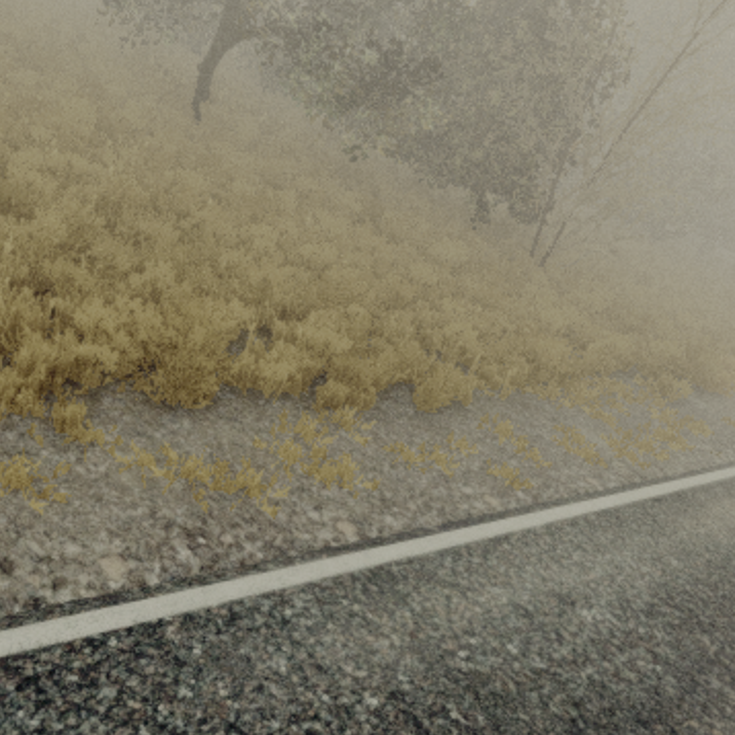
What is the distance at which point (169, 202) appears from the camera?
378 inches

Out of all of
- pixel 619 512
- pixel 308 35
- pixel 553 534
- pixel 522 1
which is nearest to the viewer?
pixel 553 534

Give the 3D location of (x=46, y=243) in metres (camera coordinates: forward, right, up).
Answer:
(6.57, -3.30, 1.26)

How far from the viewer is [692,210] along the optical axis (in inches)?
1262

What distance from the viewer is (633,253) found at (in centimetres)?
2783

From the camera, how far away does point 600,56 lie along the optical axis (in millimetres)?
16612

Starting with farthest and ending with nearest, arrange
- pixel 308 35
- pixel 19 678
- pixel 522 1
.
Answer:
pixel 522 1 → pixel 308 35 → pixel 19 678

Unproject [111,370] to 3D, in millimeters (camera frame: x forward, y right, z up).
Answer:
(5359, -2169, -31)

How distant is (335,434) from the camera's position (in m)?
6.57

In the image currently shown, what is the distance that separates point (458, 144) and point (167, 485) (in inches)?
645

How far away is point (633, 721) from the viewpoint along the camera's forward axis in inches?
173

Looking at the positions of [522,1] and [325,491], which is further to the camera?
[522,1]

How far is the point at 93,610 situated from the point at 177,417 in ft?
7.99

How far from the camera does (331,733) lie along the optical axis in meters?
3.30

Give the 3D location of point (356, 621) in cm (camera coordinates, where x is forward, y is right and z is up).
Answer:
(417, -8, -168)

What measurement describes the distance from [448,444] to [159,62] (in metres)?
17.6

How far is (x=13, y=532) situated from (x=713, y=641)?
5.63 m

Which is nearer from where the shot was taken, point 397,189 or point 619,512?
point 619,512

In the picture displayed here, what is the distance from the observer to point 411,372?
822 cm

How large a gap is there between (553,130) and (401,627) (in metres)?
15.6

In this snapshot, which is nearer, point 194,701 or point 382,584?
point 194,701

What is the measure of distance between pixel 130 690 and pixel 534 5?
19.0 metres

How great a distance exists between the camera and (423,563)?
506cm
